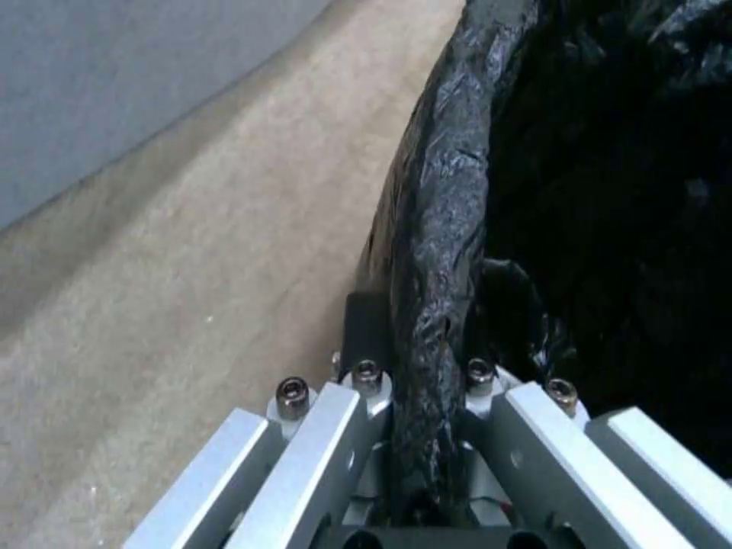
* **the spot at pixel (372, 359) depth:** 0.10m
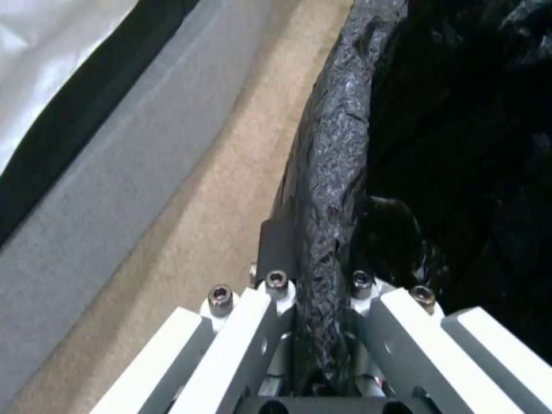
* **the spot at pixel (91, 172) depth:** 0.36m
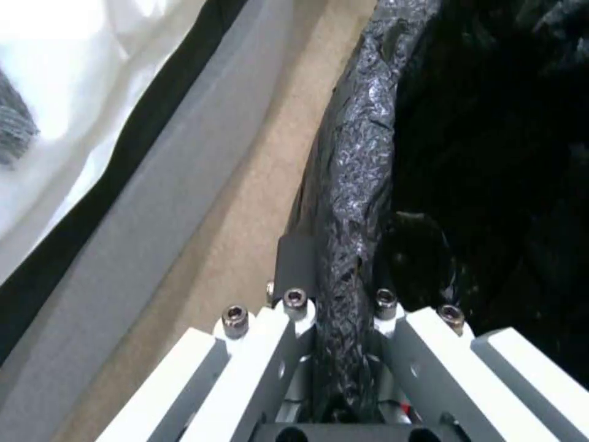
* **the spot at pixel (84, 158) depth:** 0.27m
